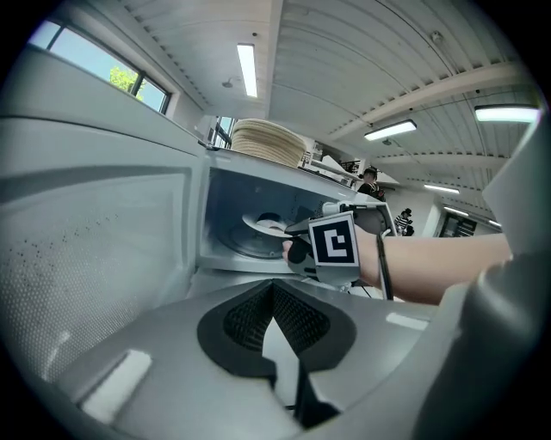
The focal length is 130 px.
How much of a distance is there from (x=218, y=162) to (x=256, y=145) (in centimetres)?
12.4

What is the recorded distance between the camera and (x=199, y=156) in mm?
151

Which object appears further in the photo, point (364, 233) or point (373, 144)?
point (373, 144)

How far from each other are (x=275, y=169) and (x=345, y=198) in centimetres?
18.0

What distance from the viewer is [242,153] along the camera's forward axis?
0.193 m

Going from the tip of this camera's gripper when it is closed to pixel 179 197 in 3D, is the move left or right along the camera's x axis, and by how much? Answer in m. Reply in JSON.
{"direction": "left", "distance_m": 0.129}

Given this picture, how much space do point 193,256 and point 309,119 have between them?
371.4cm

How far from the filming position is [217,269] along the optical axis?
27.3 cm

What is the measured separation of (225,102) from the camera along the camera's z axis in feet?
8.037

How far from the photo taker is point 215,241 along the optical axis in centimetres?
29.6

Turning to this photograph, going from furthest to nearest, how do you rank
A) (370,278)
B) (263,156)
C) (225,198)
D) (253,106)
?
(253,106) → (225,198) → (263,156) → (370,278)

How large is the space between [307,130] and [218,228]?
400.5cm

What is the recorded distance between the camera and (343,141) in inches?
128.18

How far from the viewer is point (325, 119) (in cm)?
256.2

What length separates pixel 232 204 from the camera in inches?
17.70

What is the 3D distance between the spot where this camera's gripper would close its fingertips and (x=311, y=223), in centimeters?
6.6

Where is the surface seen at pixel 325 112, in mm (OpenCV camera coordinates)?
(1095, -2333, 2261)

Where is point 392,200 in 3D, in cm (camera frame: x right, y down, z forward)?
(511.5, -78.4, 450.8)

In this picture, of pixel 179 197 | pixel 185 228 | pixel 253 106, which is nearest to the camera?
pixel 179 197

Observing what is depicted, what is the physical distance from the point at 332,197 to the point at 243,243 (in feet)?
0.797

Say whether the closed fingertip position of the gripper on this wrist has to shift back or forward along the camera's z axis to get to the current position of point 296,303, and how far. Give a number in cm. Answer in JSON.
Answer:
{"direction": "back", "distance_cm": 3.5}

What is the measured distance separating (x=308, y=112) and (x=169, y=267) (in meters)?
3.503

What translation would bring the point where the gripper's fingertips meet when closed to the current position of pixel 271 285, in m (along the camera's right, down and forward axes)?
(-0.011, 0.000, -0.013)

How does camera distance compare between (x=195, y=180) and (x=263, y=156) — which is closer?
(x=195, y=180)

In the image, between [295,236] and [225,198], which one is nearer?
[295,236]

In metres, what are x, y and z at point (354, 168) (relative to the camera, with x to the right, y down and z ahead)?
(2.807, -1.795, 4.009)

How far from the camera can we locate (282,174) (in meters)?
0.222
